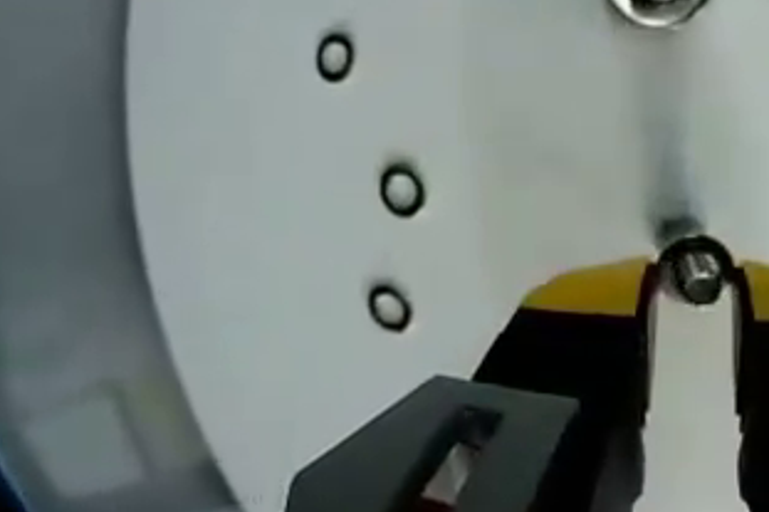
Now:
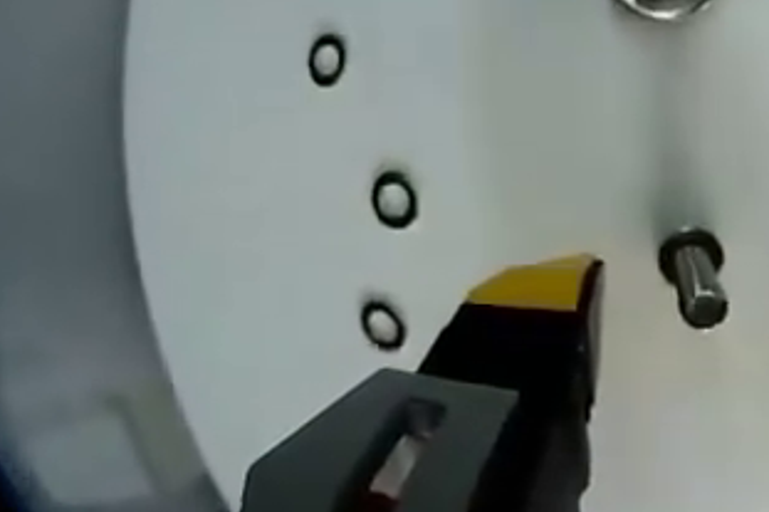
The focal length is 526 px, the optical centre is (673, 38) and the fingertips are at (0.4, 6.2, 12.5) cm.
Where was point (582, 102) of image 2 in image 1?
[579, 104]
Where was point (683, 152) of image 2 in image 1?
[675, 155]
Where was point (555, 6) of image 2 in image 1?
[554, 12]
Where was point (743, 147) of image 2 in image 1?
[728, 151]
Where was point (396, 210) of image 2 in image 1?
[404, 200]
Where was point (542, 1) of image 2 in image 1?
[543, 7]
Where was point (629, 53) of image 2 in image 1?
[623, 58]
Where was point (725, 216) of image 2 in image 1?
[714, 218]
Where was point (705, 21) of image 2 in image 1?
[696, 29]
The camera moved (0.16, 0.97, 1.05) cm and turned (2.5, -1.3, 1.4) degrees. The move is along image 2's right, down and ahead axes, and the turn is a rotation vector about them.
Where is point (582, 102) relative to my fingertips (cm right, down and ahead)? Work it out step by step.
In image 1: (579, 104)
Lens distortion: small
Corrected for the turn = (579, 104) rotated by (-2.5, 1.3, -1.4) degrees = (593, 129)
Parallax in y = 129 - 102 = 27 px
Pixels from centre = 129 - 38 = 91 px
Depth = (focal length * move down - pixels from centre * move ahead) / parallax = (526 * 0.97 - 91 * 1.05) / 27 = (510.22 - 95.55) / 27 = 414.67 / 27 = 15.4 cm
Right of the camera = (x - centre x) * depth / focal length = (582 - 673) * 15.4 / 526 = -2.7 cm
Down from the camera = (y - centre y) * depth / focal length = (102 - 38) * 15.4 / 526 = 1.9 cm
Offset = (right, down, depth) - fingertips = (-2.7, 1.9, 15.4) - (0.4, 6.2, 12.5) = (-3.1, -4.3, 2.9) cm
Between the fingers? no
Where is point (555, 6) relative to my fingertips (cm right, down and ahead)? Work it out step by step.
In image 1: (554, 12)
Lens distortion: small
Corrected for the turn = (554, 12) rotated by (-2.5, 1.3, -1.4) degrees = (566, 38)
Parallax in y = 38 - 6 = 32 px
Pixels from centre = 38 - 38 = 0 px
Depth = (focal length * move down - pixels from centre * move ahead) / parallax = (526 * 0.97 - 0 * 1.05) / 32 = (510.22 - 0) / 32 = 510.22 / 32 = 15.9 cm
Right of the camera = (x - centre x) * depth / focal length = (555 - 673) * 15.9 / 526 = -3.6 cm
Down from the camera = (y - centre y) * depth / focal length = (6 - 38) * 15.9 / 526 = -1.0 cm
Offset = (right, down, depth) - fingertips = (-3.6, -1.0, 15.9) - (0.4, 6.2, 12.5) = (-4.0, -7.2, 3.4) cm
Between the fingers? no
